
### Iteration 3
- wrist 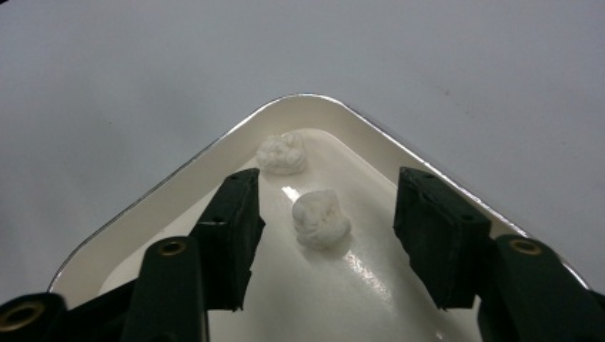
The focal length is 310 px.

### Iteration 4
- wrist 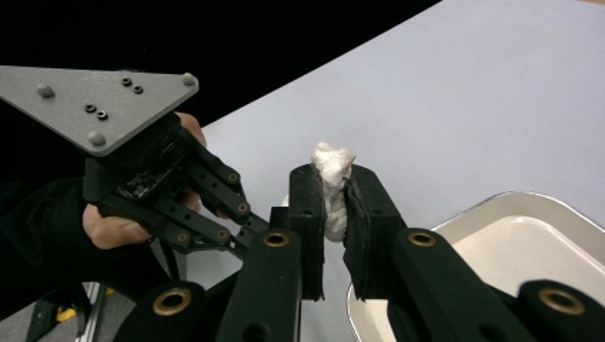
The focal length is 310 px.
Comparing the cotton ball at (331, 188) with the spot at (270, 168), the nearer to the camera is the cotton ball at (331, 188).
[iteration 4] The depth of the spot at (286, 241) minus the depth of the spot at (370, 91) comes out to -0.311 m.
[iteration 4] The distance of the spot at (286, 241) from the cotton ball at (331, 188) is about 0.034 m.
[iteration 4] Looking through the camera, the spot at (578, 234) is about 0.183 m away.
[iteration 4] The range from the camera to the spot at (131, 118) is 0.140 m.
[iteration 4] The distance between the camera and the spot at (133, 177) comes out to 0.174 m.
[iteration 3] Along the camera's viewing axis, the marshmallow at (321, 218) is 0.113 m out.
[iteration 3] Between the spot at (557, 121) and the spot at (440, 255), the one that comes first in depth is the spot at (440, 255).
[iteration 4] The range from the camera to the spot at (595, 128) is 0.234 m.
